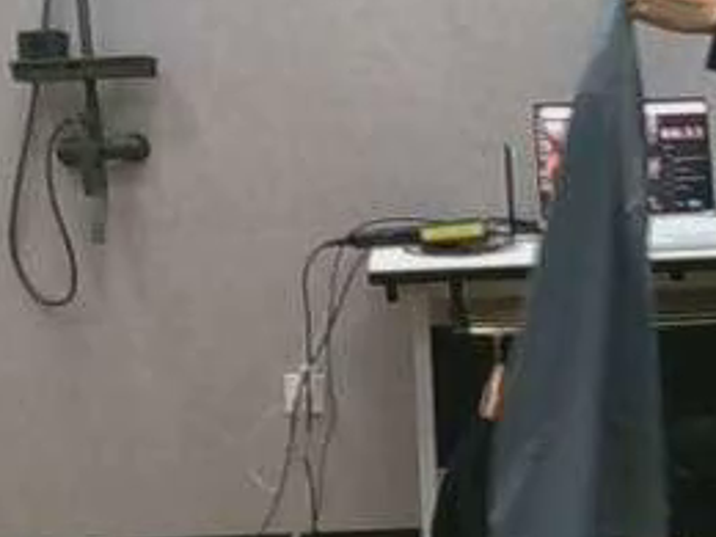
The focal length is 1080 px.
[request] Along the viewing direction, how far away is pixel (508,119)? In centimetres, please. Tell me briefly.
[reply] The z-distance from the camera to pixel (508,119) is 225.7 cm.
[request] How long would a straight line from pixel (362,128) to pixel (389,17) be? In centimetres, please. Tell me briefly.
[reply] Pixel (362,128) and pixel (389,17) are 22.9 cm apart.
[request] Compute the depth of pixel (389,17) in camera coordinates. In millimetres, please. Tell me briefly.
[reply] From the viewpoint of this photo, pixel (389,17) is 2236 mm away.
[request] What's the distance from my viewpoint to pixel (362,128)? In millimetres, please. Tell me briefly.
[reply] Pixel (362,128) is at a depth of 2271 mm.
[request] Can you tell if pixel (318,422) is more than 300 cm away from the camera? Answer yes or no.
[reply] no
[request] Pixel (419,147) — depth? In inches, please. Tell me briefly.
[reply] From the viewpoint of this photo, pixel (419,147) is 89.5 in away.
